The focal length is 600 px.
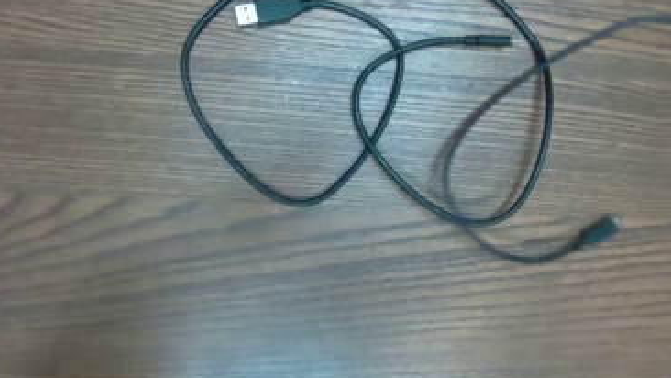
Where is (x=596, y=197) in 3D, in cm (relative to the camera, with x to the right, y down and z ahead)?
(18.2, 0.6, 40.6)

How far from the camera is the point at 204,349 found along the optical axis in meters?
0.40

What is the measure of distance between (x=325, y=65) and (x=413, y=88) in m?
0.06

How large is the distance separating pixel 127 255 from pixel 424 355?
0.21m

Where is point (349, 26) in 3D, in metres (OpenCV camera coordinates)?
(0.009, -0.104, 0.390)

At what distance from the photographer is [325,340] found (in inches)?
15.95

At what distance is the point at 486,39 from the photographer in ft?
1.29

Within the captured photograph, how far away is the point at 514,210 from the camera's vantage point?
402 millimetres

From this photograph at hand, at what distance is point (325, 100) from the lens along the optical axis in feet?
1.29

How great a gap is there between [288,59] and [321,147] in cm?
6.0

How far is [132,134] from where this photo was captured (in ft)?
1.28

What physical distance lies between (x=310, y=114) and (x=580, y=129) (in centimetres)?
18.3

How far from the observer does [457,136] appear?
1.307 feet

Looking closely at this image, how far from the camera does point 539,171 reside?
1.321 ft

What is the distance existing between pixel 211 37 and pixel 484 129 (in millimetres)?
187

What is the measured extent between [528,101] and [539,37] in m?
0.04

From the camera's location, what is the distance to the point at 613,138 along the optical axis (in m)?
0.40

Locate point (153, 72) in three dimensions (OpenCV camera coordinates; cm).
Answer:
(-11.5, -7.3, 38.6)
